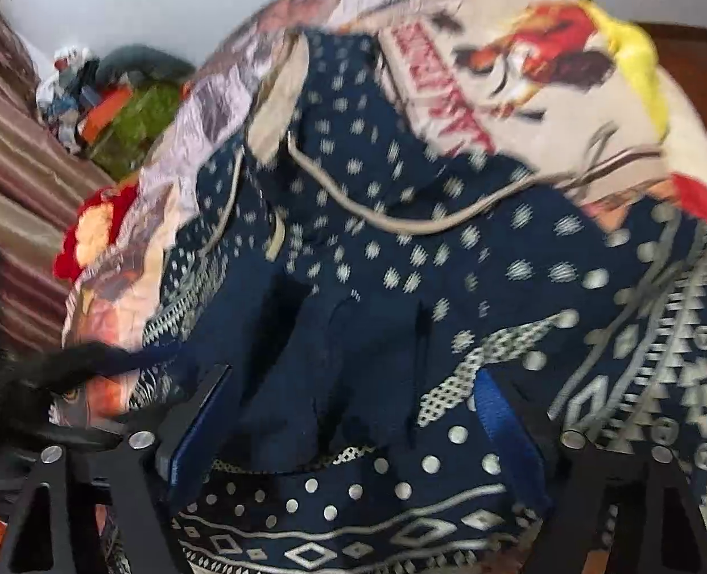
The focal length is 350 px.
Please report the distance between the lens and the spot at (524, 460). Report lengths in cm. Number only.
7.1
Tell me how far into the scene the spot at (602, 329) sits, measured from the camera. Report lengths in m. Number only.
0.122
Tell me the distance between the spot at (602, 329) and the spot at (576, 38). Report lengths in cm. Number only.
29.0
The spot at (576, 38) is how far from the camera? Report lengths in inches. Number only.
8.6
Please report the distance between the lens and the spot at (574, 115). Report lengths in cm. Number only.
19.5
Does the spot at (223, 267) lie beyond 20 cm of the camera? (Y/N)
Y
